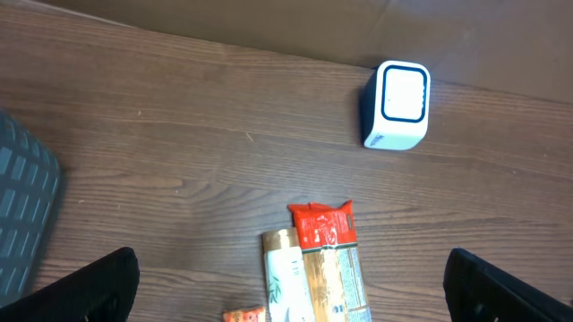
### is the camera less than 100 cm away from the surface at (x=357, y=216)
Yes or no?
Yes

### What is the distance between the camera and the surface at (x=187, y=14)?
48.4 cm

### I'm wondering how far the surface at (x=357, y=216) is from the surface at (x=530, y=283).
30.6 cm

